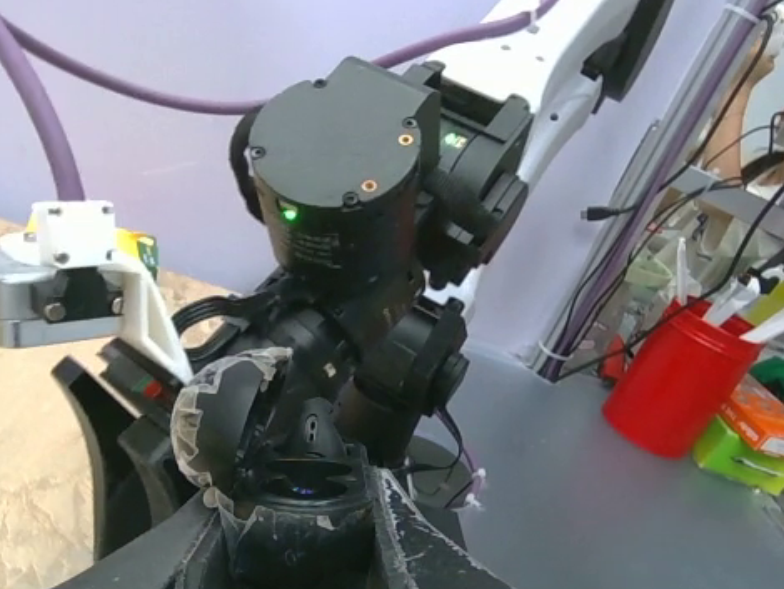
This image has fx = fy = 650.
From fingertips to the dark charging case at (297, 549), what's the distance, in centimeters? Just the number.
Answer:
4.9
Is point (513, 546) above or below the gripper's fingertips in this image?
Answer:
below
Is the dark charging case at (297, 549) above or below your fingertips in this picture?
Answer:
below
